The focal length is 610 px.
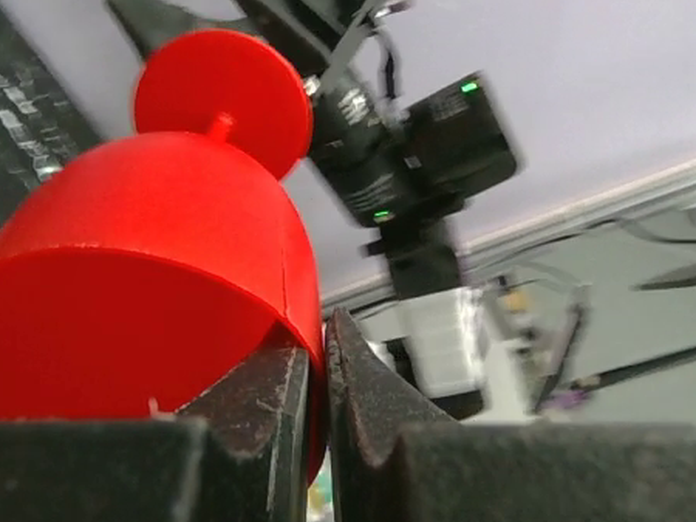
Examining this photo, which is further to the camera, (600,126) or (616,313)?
(616,313)

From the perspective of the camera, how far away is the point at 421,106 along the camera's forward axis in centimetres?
37.6

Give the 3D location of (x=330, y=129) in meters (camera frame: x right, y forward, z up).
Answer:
(-0.011, 0.356, 0.078)

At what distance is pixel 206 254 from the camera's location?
0.10 m

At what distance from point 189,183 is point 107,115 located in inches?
24.88

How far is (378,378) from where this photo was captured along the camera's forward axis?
9.5 centimetres

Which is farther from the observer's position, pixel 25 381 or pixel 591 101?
pixel 591 101

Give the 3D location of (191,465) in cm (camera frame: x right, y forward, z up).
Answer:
(-0.9, 3.5, -1.2)

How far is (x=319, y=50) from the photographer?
0.941 feet

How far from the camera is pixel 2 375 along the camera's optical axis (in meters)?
0.11

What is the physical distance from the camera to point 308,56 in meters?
0.29

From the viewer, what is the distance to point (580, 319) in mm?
757

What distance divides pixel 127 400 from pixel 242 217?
0.04 m

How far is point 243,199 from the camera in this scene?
0.430 feet

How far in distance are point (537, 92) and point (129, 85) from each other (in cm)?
46.9

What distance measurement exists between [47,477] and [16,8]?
2.304 ft

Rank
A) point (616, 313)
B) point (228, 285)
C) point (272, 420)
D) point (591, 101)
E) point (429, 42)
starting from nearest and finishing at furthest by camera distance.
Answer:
point (272, 420), point (228, 285), point (429, 42), point (591, 101), point (616, 313)
